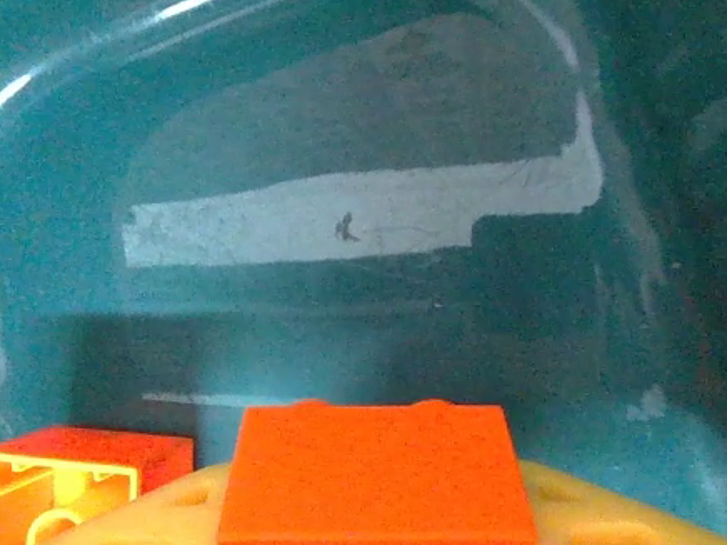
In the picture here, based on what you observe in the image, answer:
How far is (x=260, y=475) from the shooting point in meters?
0.072

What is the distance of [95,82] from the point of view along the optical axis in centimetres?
12.9

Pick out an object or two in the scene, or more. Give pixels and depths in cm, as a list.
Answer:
- held orange brick (371, 474): 7.2 cm

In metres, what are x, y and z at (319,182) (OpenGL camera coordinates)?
(-0.008, 0.017, -0.123)

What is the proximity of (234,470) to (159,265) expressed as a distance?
6.7 cm

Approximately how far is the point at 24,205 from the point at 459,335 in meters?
0.093

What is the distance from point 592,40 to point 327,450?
81 mm

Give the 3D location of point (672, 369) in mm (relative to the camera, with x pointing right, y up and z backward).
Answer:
(52, -16, -108)

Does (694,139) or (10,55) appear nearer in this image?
(694,139)

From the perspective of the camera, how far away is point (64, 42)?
12.4 centimetres

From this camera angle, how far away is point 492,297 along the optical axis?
11.6cm

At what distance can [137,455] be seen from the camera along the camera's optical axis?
4.61 inches

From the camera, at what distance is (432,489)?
70 mm

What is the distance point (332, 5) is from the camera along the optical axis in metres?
0.120

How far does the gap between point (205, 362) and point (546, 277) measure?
0.066m

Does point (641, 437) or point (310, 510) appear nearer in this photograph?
point (310, 510)

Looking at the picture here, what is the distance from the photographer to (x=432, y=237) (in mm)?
118
